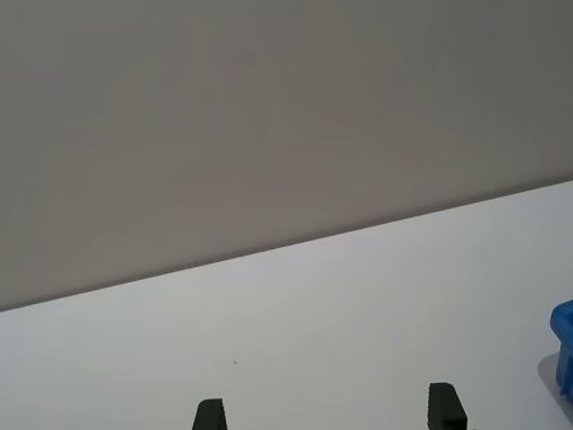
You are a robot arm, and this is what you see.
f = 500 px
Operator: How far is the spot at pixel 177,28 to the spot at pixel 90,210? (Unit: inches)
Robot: ~7.7 in
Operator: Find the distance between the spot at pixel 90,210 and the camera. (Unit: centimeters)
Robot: I'd say 49.1 cm.
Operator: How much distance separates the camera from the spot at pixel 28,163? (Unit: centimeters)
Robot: 45.5 cm or so.
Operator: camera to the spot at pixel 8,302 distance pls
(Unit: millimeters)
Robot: About 546 mm.
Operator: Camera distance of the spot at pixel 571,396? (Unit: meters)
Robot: Estimated at 0.334 m.
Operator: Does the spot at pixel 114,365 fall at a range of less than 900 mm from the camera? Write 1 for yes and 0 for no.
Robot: 1
